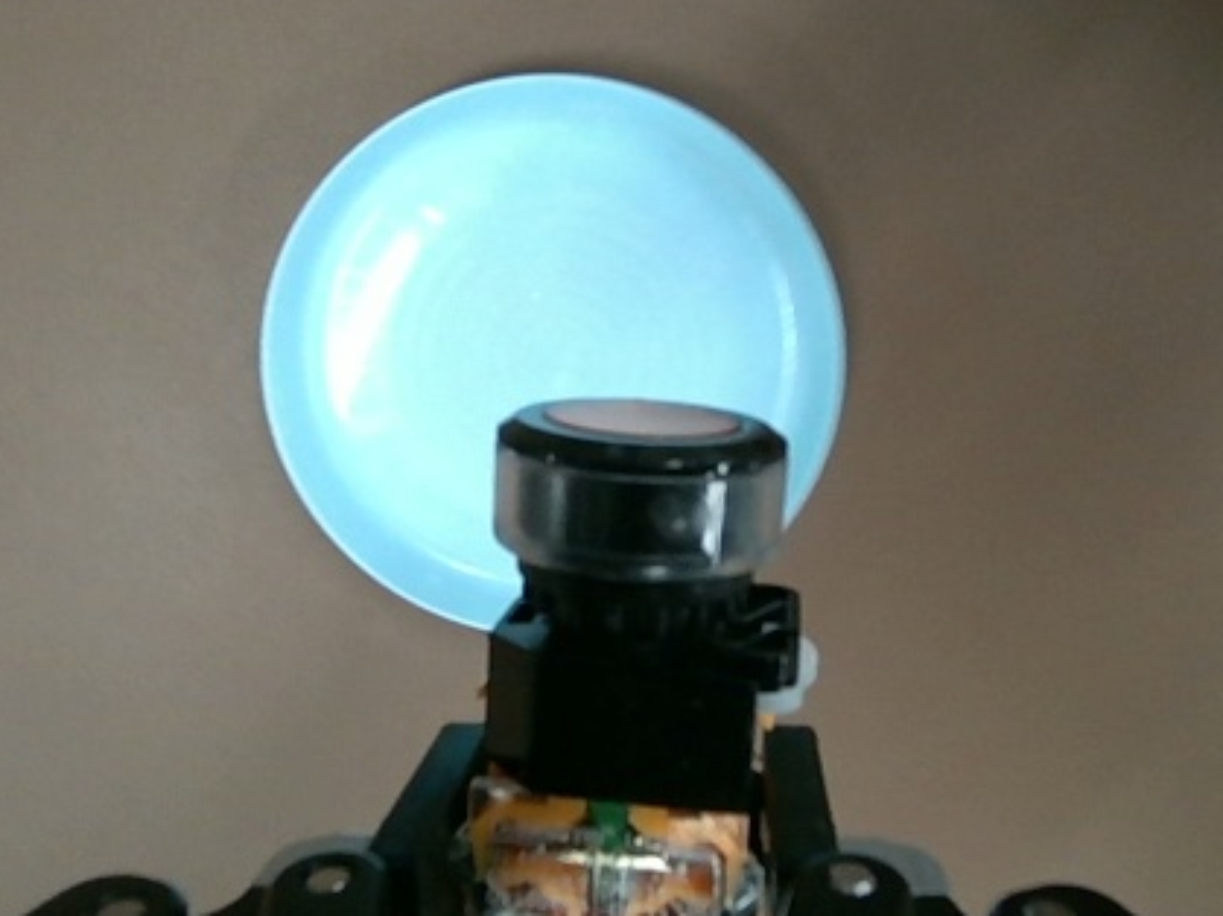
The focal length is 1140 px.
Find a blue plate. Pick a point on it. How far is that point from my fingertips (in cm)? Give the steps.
Where the fingertips would meet: pixel (621, 827), depth ≈ 16.4 cm
Blue plate: pixel (538, 240), depth ≈ 36.4 cm
Forward = object depth - fingertip depth = 36.4 - 16.4 = 20.0 cm
Right of the fingertips ≈ -3.9 cm
Down from the fingertips ≈ -11.4 cm
Total distance = √(forward² + right² + down²) = √(20.0² + (-3.9)² + (-11.4)²) = 23.3 cm
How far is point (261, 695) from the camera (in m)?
0.401
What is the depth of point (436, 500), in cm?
38.1
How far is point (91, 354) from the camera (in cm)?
36.6
